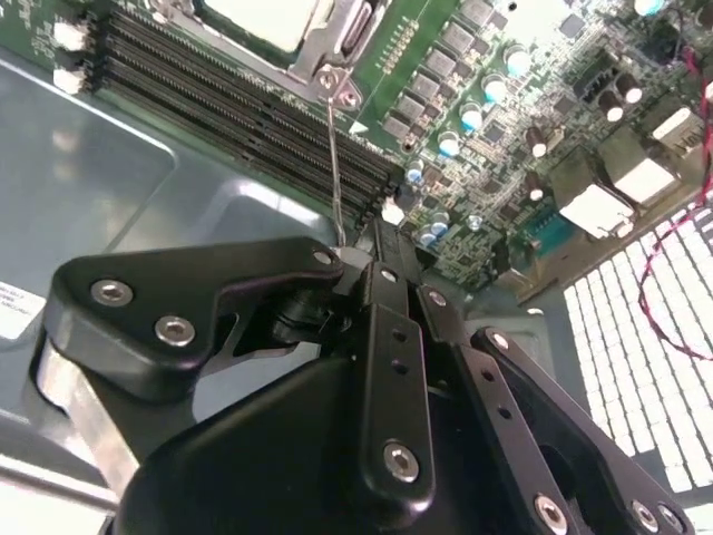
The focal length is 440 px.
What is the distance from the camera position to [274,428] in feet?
0.22

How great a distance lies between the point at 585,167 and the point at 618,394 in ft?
0.29

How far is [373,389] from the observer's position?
0.240ft

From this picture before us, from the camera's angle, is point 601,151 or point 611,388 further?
point 601,151

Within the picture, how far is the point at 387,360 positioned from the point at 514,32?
0.14m

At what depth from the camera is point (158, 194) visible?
19.4 centimetres

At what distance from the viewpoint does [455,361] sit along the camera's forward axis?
0.10m

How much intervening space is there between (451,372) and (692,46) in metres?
0.15

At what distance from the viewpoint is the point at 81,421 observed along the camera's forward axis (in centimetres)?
6.8

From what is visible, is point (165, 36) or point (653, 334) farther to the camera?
point (165, 36)

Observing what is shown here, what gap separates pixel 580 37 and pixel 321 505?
17.4cm

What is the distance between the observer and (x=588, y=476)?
8.6cm

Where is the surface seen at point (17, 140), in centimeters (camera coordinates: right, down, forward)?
(-13.6, -5.0, 17.6)

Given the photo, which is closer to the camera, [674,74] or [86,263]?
[86,263]

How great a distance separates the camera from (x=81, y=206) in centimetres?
17.3

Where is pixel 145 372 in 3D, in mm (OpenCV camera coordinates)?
(-31, 16, 64)

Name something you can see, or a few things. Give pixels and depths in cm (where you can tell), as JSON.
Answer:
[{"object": "thin wire lever", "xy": [334, 156]}, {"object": "cpu", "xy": [263, 18], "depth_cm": 16.2}]

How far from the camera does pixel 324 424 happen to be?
0.235 ft
